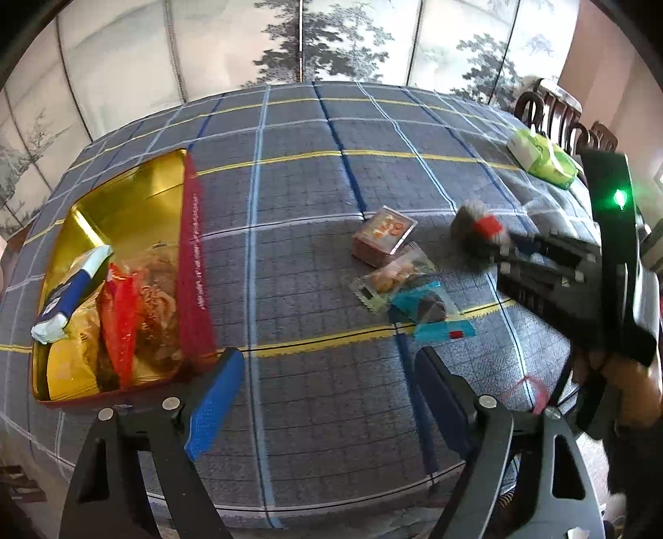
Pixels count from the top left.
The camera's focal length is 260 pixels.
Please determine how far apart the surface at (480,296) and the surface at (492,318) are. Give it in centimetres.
2.2 centimetres
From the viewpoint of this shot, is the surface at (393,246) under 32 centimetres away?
Yes
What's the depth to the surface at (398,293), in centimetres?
18.1 centimetres
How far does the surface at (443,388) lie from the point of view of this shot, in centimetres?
8.0 centimetres
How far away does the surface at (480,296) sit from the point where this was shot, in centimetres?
18.9 centimetres
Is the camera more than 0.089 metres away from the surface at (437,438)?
Yes
